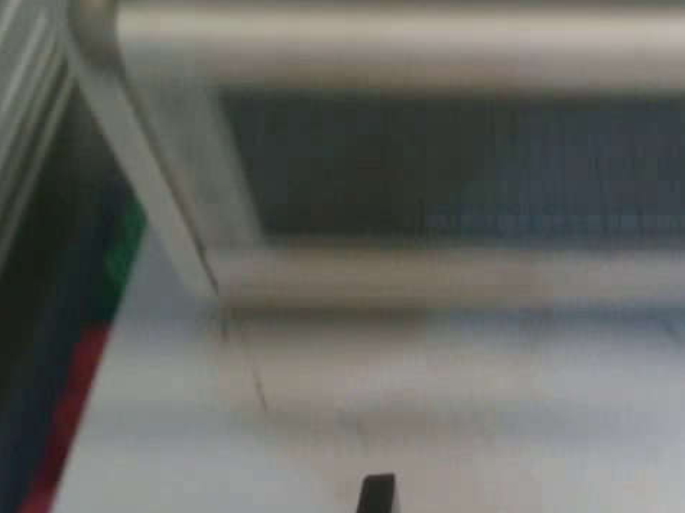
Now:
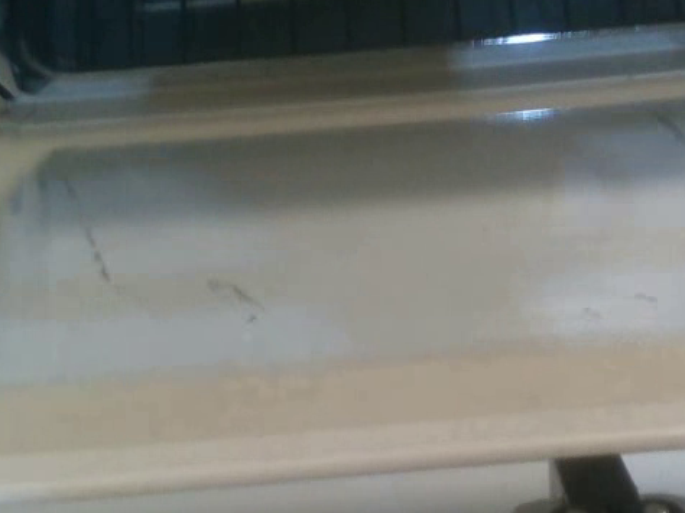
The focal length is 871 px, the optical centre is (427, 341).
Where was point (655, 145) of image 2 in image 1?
[655, 340]
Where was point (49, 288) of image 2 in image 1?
[221, 403]
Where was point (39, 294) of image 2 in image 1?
[213, 407]
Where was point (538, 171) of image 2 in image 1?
[572, 351]
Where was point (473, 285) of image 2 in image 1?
[522, 426]
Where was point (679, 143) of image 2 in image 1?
[672, 341]
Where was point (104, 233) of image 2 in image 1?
[263, 368]
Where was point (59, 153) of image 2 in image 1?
[237, 311]
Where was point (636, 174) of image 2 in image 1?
[641, 359]
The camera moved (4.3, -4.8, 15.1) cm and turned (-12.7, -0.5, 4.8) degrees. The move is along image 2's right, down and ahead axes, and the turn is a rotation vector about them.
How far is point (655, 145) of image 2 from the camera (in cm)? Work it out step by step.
Same point in image 1: (655, 340)
Lens distortion: small
Without the rotation = (655, 340) rotated by (12.7, 0.5, -4.8) degrees = (660, 123)
Shift in y = 123 - 145 = -22 px
Pixels from centre = 123 - 341 = -218 px
Depth = (focal length * move down - pixels from centre * move ahead) / shift = (871 * (-4.8) - (-218) * 15.1) / (-22) = (-4180.8 - (-3291.8)) / (-22) = -889 / (-22) = 40.4 cm
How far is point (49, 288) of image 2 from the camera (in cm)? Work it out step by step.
Same point in image 1: (221, 403)
Lens distortion: small
Without the rotation = (221, 403) rotated by (12.7, 0.5, -4.8) degrees = (225, 226)
Shift in x = 225 - 49 = 176 px
Pixels from centre = 225 - 427 = -202 px
Depth = (focal length * move right - pixels from centre * move ahead) / shift = (871 * 4.3 - (-202) * 15.1) / 176 = (3745.3 - (-3050.2)) / 176 = 6795.5 / 176 = 38.6 cm
